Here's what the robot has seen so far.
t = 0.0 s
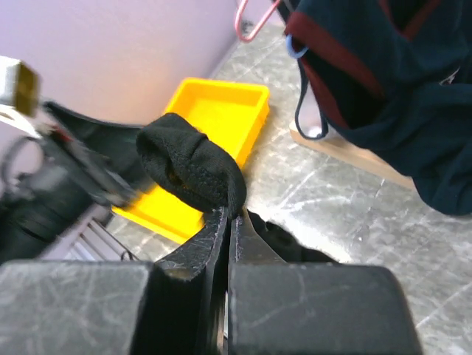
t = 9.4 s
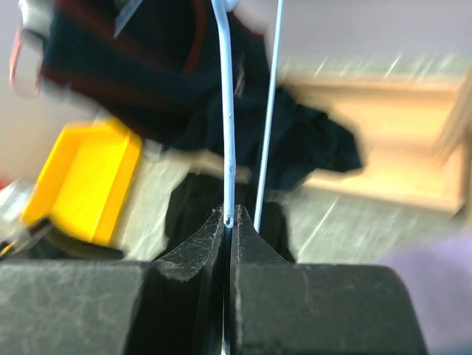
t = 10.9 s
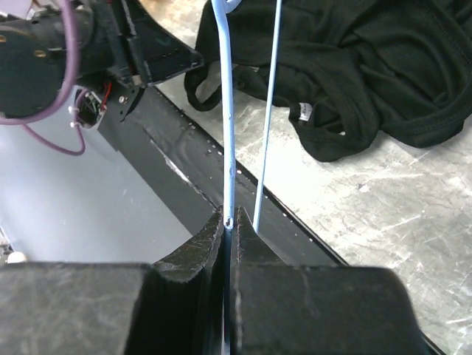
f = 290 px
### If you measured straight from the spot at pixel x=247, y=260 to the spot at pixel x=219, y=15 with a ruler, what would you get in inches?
3.3 inches

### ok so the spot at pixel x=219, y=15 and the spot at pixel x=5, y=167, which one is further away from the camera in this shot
the spot at pixel x=5, y=167

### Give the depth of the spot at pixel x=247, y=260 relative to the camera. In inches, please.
3.1 inches

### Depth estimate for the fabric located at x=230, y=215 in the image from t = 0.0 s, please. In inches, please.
4.8 inches

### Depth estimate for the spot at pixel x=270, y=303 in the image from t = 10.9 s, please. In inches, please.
1.2 inches

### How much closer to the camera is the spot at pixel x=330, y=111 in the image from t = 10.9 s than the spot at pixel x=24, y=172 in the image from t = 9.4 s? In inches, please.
17.5 inches

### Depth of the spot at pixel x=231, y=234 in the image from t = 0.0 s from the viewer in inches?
4.0 inches

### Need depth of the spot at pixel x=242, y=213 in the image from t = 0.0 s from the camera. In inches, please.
5.0 inches

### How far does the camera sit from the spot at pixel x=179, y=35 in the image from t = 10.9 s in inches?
16.5 inches

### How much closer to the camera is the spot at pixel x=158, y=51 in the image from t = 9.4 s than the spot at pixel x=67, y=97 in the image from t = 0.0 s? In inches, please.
6.8 inches

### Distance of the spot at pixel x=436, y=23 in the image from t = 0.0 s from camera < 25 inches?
yes

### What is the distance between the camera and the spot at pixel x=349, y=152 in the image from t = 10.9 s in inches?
11.5 inches

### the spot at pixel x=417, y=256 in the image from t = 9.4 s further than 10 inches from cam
yes

